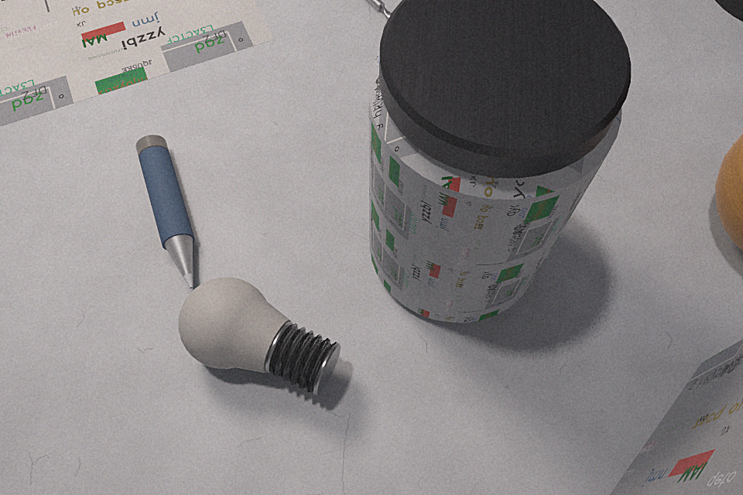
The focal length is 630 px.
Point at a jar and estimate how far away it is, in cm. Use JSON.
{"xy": [485, 144], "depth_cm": 18.4}
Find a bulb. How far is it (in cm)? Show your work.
Position in the image: (252, 335)
Edges: (180, 310), (339, 353)
Apparent size = sqrt((339 - 180)^2 + (353 - 310)^2) = 165 px
True size: about 7.3 cm
Depth = focal length * true size / apparent size = 630 * 7.3 / 165 = 27.9 cm
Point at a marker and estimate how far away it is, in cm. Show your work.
Position in the image: (167, 203)
Edges: (154, 216), (185, 207)
Apparent size = sqrt((185 - 154)^2 + (216 - 207)^2) = 32 px
True size: about 1.6 cm
Depth = focal length * true size / apparent size = 630 * 1.6 / 32 = 31.5 cm
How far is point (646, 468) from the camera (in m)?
0.255
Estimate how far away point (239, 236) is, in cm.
33.2
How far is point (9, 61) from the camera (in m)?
0.385
